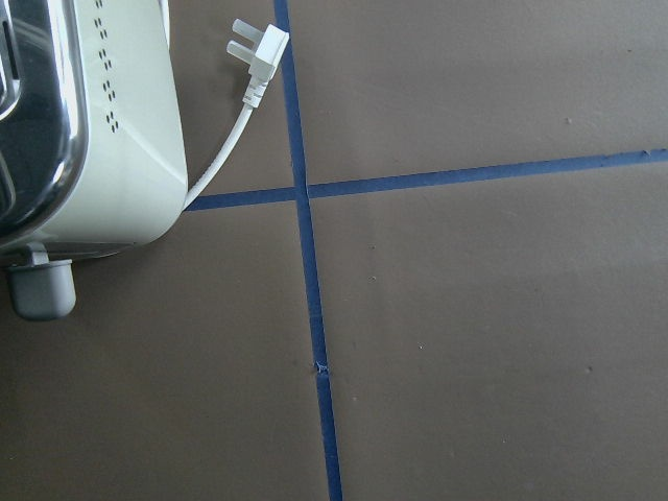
Give the pixel coordinates of a loose white plug. If something is missing from the image, reply missing. -> (259, 53)
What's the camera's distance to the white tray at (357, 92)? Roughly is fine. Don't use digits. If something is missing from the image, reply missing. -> missing
